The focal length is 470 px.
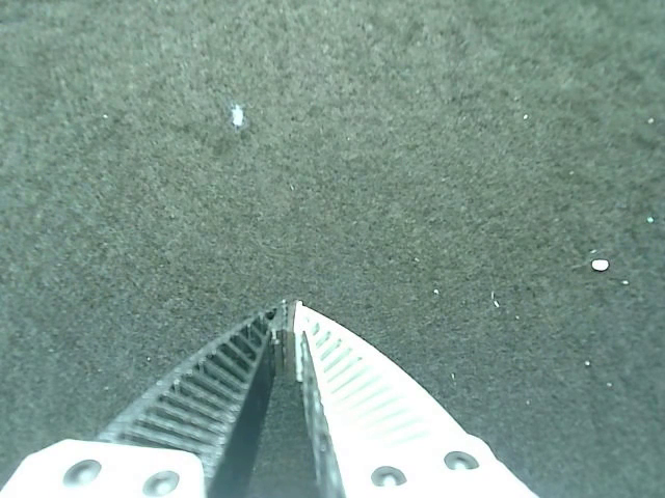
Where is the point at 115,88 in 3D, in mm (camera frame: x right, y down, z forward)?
(-63, -47, 144)

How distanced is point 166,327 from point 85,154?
0.058m

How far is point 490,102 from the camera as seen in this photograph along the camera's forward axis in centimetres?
13.2

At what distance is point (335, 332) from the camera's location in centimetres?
11.1

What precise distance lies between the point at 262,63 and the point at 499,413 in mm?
119

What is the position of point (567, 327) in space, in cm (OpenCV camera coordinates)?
(6.5, 2.3, 12.7)

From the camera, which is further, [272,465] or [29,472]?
[272,465]

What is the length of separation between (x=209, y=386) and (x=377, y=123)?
0.274 feet

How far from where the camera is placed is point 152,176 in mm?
141

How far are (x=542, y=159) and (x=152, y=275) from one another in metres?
0.116

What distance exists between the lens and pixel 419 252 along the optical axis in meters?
0.132

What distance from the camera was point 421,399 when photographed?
88 millimetres

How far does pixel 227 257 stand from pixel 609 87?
11.6 cm

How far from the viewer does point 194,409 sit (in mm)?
89

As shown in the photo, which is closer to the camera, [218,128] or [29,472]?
[29,472]

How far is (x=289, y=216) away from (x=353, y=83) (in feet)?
0.139

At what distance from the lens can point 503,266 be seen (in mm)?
129

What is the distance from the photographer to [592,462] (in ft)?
0.409

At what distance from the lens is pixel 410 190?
13.3cm

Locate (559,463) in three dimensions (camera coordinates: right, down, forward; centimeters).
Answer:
(6.3, 5.9, 12.5)
